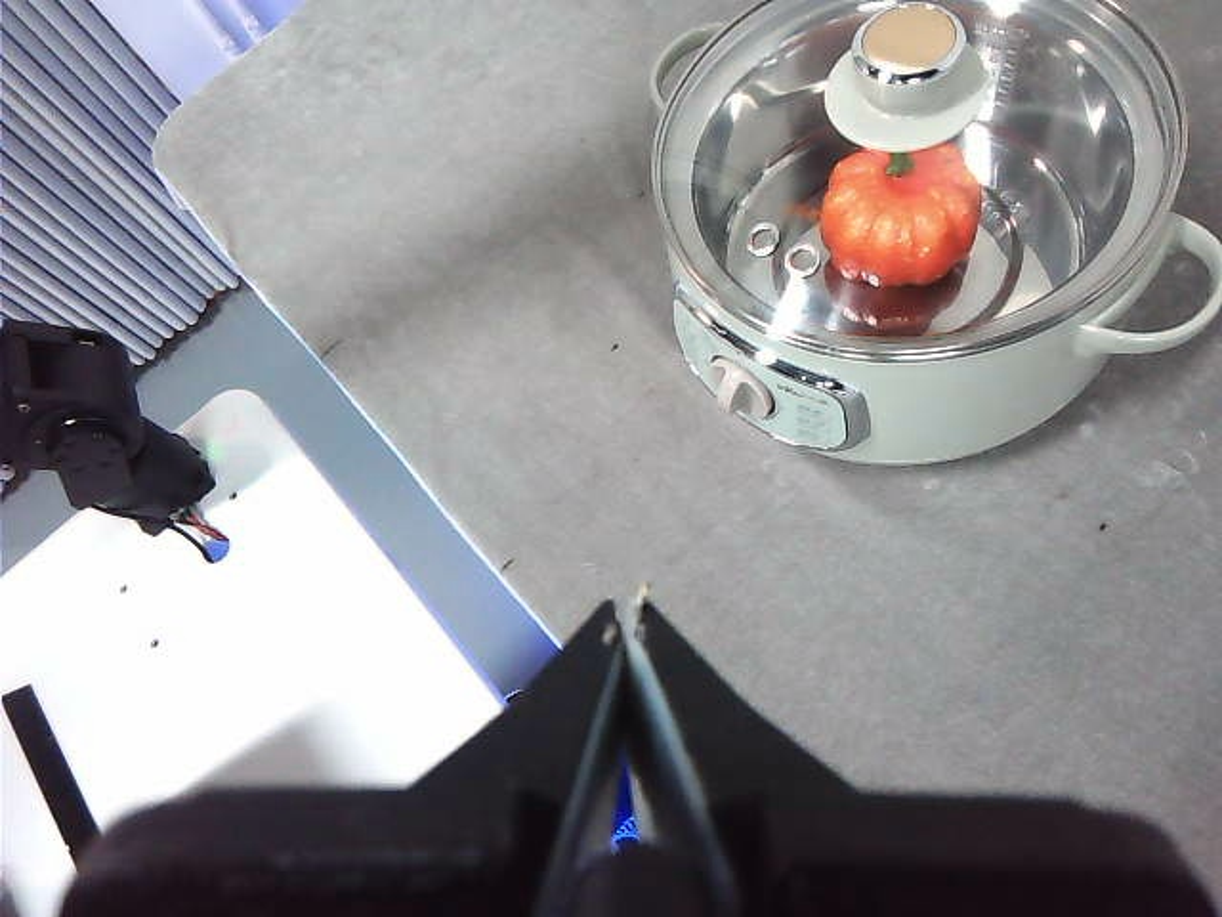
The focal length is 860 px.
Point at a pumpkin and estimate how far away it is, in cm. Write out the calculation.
Location: (902, 214)
Edge pixels: (817, 223), (979, 212)
Apparent size = √((979 - 817)² + (223 - 212)²) = 162 px
True size ≈ 8.0 cm
Depth = focal length · true size / apparent size = 860 · 8.0 / 162 = 42.5 cm
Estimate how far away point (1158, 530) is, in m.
0.447
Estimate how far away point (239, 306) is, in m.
1.688
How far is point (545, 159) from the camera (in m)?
0.648
